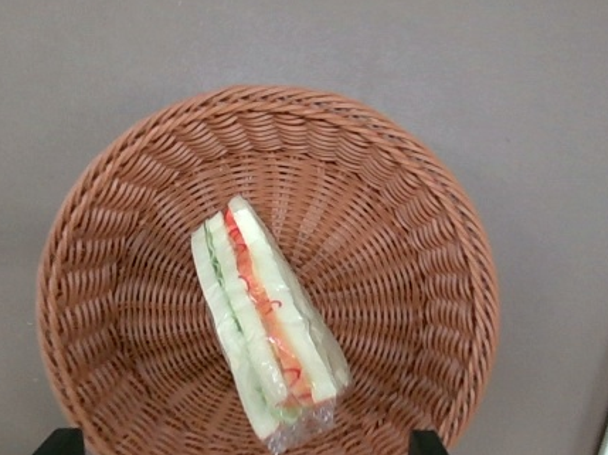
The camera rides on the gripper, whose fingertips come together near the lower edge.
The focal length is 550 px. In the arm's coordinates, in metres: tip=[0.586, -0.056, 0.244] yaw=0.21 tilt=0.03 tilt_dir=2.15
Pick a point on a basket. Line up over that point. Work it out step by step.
Basket: at (377, 230)
Spot straight below the gripper: (270, 322)
Gap right in the picture ≈ 0.072 m
Gap up in the picture ≈ 0.043 m
Picture right, in the arm's axes = (cos(yaw), sin(yaw)) = (cos(0.21), sin(0.21)) = (0.978, 0.208)
Picture up, in the arm's axes = (-sin(yaw), cos(yaw)) = (-0.208, 0.978)
Move = gap right · picture right + gap up · picture up = 0.072 · (0.978, 0.208) + 0.043 · (-0.208, 0.978) = (0.061, 0.057) m
Goal = tip + move = (0.586, -0.056) + (0.061, 0.057) = (0.647, 0.001) m
Distance to move = √(0.061² + 0.057²) = 0.083 m
Lined up already (within 0.02 m)? 0.083 ≥ 0.02, so no
